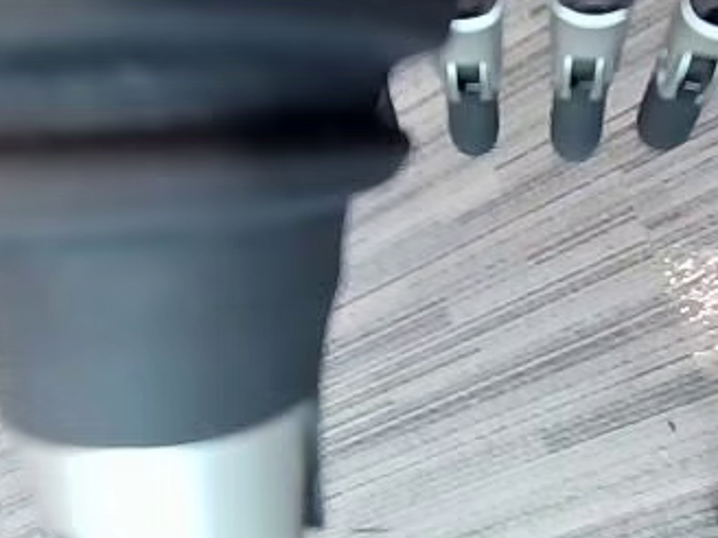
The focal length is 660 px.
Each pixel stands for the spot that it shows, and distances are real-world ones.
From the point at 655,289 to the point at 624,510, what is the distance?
19.9cm

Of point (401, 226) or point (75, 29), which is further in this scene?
point (401, 226)

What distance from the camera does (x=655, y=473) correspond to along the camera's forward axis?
535 millimetres

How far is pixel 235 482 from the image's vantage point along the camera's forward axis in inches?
2.77

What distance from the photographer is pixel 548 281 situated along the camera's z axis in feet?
2.014

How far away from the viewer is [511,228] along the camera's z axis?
643mm

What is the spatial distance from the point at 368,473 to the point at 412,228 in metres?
0.262

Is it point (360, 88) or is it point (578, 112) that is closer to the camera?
point (360, 88)

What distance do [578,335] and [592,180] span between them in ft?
0.485

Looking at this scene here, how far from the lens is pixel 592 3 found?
129 mm

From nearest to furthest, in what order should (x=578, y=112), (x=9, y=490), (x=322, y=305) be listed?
(x=322, y=305) < (x=578, y=112) < (x=9, y=490)

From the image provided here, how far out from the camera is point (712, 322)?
526mm

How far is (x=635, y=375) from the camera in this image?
0.556m

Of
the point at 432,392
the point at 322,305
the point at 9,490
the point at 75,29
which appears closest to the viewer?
the point at 75,29

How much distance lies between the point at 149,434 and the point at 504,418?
588 mm

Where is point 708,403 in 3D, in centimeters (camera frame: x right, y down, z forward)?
(29.6, 11.4, 51.9)

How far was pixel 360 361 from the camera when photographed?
717 millimetres

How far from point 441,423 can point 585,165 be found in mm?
291

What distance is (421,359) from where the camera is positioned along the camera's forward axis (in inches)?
26.63

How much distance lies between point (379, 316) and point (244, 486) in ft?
2.109

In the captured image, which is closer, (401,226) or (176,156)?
(176,156)

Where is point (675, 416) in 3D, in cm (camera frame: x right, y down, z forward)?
(27.3, 12.8, 53.3)

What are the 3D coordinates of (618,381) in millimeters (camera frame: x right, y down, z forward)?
(232, 101, 564)
